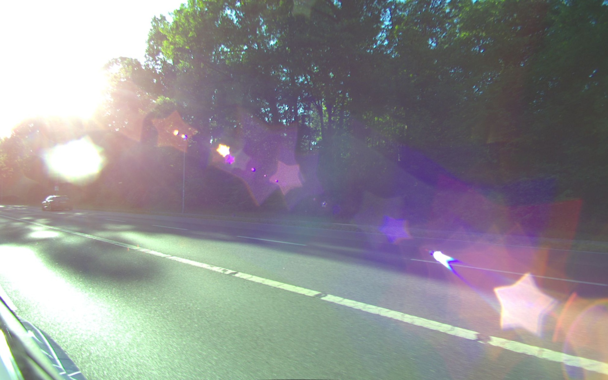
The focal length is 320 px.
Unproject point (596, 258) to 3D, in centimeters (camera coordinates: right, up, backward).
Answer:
(587, -134, -625)

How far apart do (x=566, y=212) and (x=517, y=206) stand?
169 centimetres

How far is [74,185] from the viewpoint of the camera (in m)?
45.8

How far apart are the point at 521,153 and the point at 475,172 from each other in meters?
2.07

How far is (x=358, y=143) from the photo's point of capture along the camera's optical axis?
702 inches

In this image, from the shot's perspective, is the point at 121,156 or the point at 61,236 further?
the point at 121,156

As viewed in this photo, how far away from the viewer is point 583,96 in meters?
11.8

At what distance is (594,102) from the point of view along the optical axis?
12.1m

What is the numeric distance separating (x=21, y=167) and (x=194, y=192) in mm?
52042

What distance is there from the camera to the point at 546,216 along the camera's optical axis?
11707 millimetres

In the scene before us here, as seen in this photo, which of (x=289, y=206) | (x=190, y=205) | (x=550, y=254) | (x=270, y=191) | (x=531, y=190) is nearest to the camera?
(x=550, y=254)

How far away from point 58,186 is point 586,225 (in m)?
60.2

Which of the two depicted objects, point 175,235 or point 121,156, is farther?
point 121,156

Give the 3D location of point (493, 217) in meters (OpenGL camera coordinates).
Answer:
(8.29, -1.17, -13.52)

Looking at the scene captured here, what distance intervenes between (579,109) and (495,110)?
10.6 ft

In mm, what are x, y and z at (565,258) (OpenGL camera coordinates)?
(5372, -1357, -6375)

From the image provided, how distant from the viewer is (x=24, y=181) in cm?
6355

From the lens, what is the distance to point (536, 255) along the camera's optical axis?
6.62 m

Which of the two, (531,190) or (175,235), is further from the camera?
(531,190)

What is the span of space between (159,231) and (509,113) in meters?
16.3

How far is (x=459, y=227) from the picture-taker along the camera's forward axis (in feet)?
44.2

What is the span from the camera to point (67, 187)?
161 ft

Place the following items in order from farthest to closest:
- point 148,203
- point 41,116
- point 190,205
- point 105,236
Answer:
point 41,116, point 148,203, point 190,205, point 105,236
